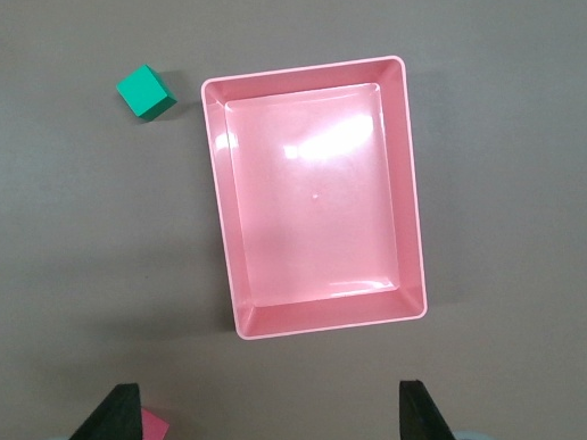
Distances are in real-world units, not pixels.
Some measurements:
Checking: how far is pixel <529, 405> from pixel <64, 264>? roughly 73.0 cm
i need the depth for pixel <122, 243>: roughly 63.8 cm
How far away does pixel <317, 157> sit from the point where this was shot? roughly 62.0 cm
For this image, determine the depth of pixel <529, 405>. roughly 65.9 cm
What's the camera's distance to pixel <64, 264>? roughly 64.2 cm
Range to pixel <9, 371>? roughly 66.1 cm
